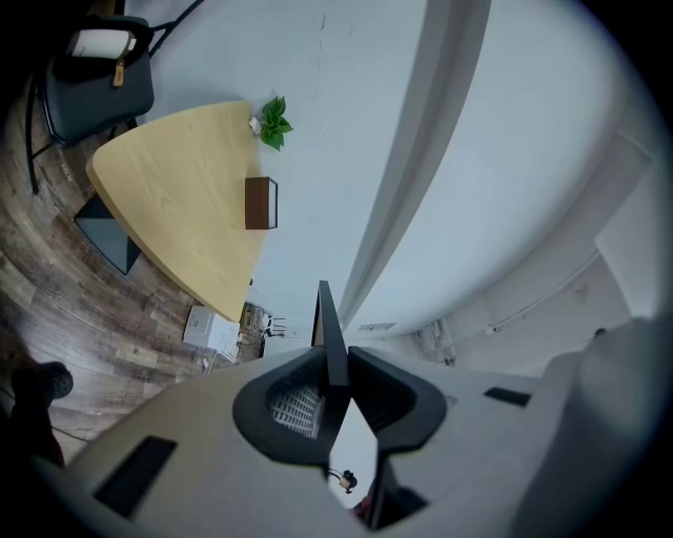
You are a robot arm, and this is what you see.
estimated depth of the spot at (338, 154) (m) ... 0.66
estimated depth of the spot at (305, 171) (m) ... 0.72
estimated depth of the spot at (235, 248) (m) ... 0.53
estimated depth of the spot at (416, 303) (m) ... 1.82
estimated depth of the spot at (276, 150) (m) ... 0.62
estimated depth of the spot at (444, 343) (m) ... 2.45
